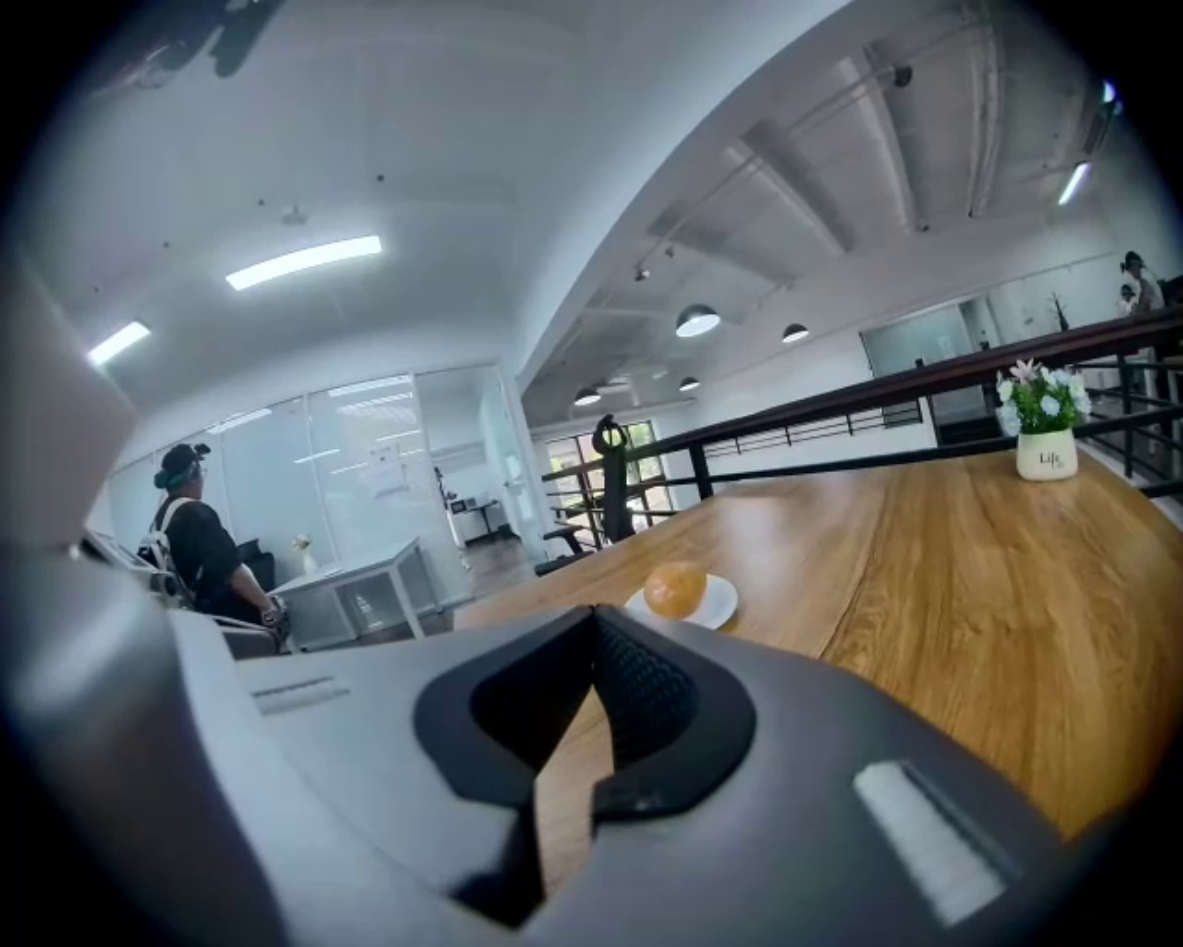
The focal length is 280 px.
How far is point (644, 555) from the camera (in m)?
0.576
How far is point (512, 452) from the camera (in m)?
3.105
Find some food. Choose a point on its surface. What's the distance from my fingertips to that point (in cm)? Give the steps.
Where the fingertips would meet: pixel (576, 599), depth ≈ 10.7 cm
Food: pixel (675, 587), depth ≈ 31.6 cm
Forward = object depth - fingertip depth = 31.6 - 10.7 = 20.9 cm
Right of the fingertips ≈ 10.6 cm
Down from the fingertips ≈ 9.1 cm
Straight-line distance = √(forward² + right² + down²) = √(20.9² + 10.6² + 9.1²) = 25.1 cm
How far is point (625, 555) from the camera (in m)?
0.605
